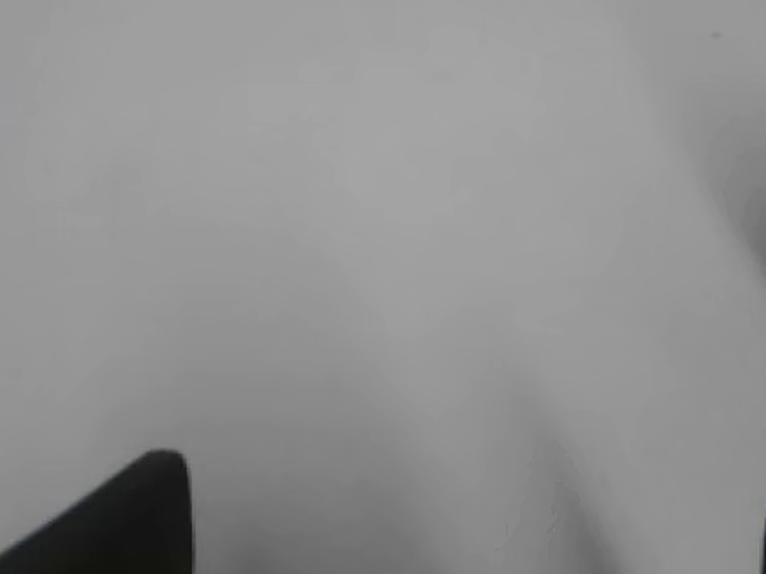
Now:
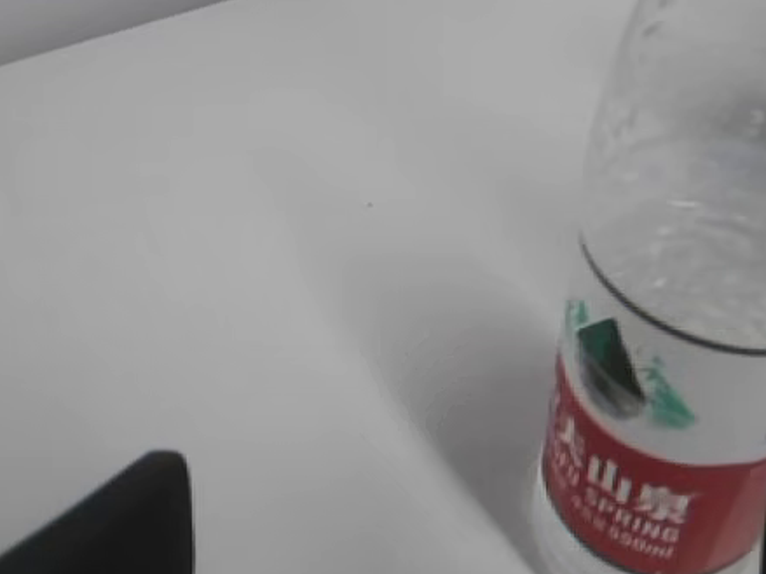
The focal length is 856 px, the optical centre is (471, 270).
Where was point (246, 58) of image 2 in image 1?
out of view
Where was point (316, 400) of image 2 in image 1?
[654, 221]
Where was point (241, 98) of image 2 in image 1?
out of view
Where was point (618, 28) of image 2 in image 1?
out of view
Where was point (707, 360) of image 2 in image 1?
out of view
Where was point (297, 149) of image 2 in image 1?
out of view
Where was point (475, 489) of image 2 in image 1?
out of view
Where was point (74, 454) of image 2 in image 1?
[425, 237]
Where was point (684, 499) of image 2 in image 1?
out of view
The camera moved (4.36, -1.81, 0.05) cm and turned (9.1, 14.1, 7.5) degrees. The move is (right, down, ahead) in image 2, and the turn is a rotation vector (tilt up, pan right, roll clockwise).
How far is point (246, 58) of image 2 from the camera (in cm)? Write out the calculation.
Same point in image 1: out of view, so can't triangulate
Estimated depth: about 46.1 cm
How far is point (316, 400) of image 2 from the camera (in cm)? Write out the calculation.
Same point in image 1: (654, 221)
Lens distortion: small
With the camera's turn undone = (654, 221) rotated by (-9.1, -14.1, -7.5) degrees = (442, 348)
Disparity in x = 442 - 316 = 126 px
Pixels from centre = 442 - 471 = -29 px
Depth = (focal length * move right - pixels from centre * move ahead) / disparity = (856 * 4.36 - (-29) * 0.05) / 126 = (3732.16 - (-1.45)) / 126 = 3733.61 / 126 = 29.6 cm
